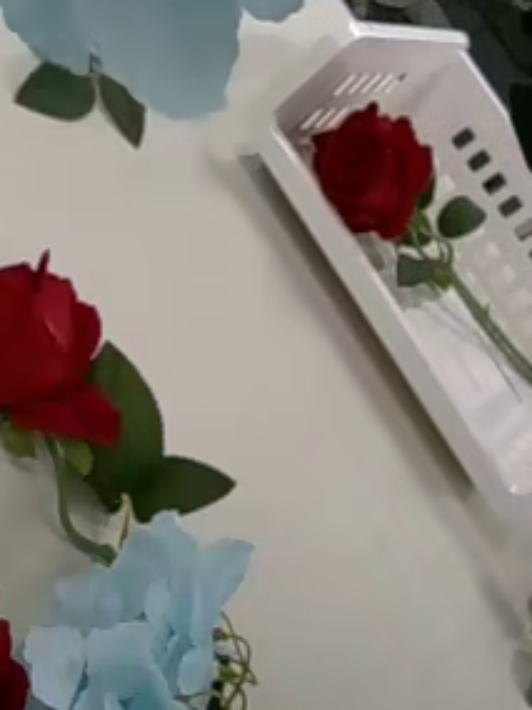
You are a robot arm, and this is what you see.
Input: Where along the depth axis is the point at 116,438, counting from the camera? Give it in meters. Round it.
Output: about 0.42 meters
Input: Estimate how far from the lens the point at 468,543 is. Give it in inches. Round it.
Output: about 27 inches
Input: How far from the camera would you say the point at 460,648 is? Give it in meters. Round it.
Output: about 0.63 meters
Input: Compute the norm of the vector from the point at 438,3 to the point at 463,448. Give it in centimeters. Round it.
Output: about 356 centimeters
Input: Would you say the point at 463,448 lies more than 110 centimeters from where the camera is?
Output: no
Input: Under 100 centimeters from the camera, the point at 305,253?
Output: yes
